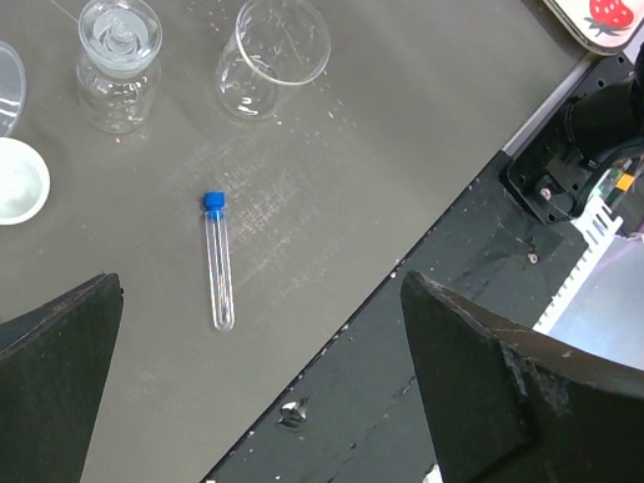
Question: If the loose test tube is tapped gently on its left side as the camera sees it, so it shifts a bit, are the stoppered jar and the loose test tube further apart or closer together afterwards?
Answer: further apart

Question: Consider two statements: the loose test tube is to the right of the stoppered jar, and the loose test tube is to the left of the stoppered jar. Which statement holds, the first claim or the second claim?
Answer: the first claim

Question: Left or right: which direction should I push the small white dish near [1, 180] to close its gap with the photo's centre line?
Answer: right

